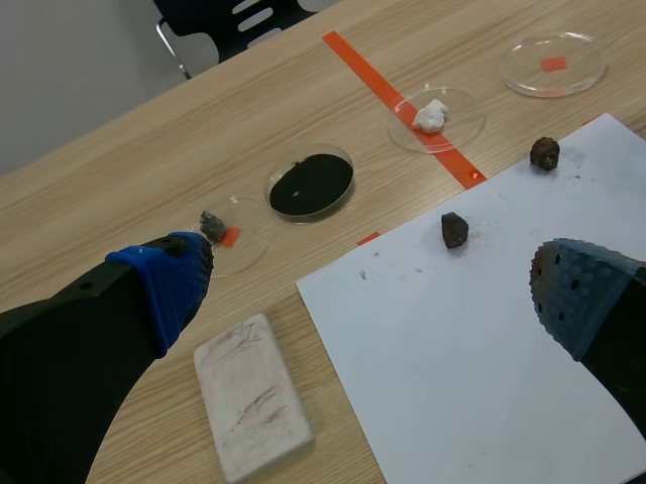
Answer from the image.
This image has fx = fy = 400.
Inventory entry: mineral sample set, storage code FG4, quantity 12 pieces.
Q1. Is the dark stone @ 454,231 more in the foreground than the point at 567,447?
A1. nope

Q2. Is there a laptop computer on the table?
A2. No, there is not.

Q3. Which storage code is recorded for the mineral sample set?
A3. FG4

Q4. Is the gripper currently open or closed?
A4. It is open.

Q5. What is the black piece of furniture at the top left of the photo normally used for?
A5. It is normally used for sitting on.

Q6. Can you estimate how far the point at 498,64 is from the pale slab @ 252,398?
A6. around 398 mm

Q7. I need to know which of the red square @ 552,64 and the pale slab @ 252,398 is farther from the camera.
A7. the red square

